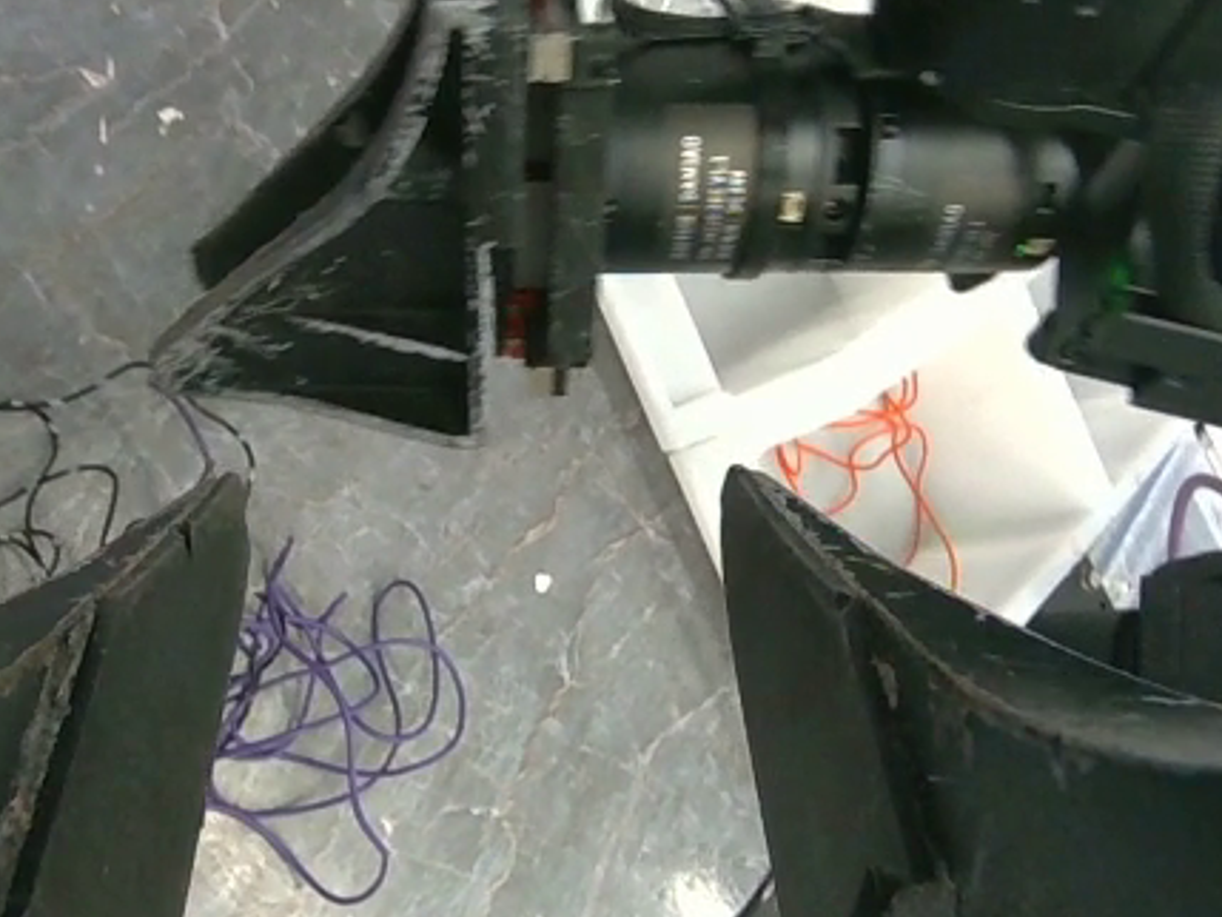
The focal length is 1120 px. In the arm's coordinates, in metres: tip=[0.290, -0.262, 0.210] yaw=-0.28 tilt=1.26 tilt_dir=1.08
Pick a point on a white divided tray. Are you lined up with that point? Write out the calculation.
White divided tray: pixel (1012, 437)
Going straight down, the gripper lands at: (84, 625)
Gap right in the image ~ 0.376 m
Gap up in the image ~ 0.095 m
Image right, in the arm's axes = (cos(yaw), sin(yaw)) = (cos(-0.28), sin(-0.28)) = (0.961, -0.276)
Image up, in the arm's axes = (-sin(yaw), cos(yaw)) = (0.276, 0.961)
Move = gap right * image right + gap up * image up = 0.376 * (0.961, -0.276) + 0.095 * (0.276, 0.961) = (0.388, -0.012) m
Goal = tip + move = (0.290, -0.262) + (0.388, -0.012) = (0.678, -0.274) m
Distance to move = sqrt(0.388**2 + (-0.012)**2) = 0.388 m
Lined up (within 0.02 m)? 0.388 >= 0.02, so no
